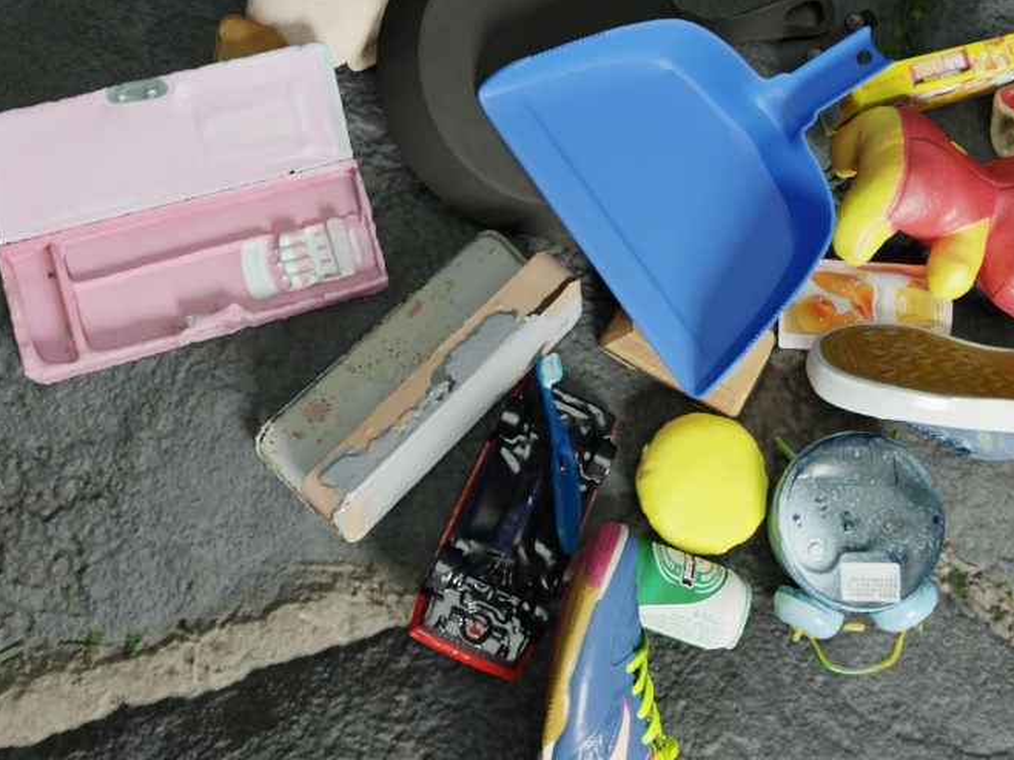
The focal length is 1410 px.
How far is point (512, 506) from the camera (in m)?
0.878
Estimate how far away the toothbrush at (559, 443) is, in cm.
89.9
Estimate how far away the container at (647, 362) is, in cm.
96.0
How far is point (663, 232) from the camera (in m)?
0.916
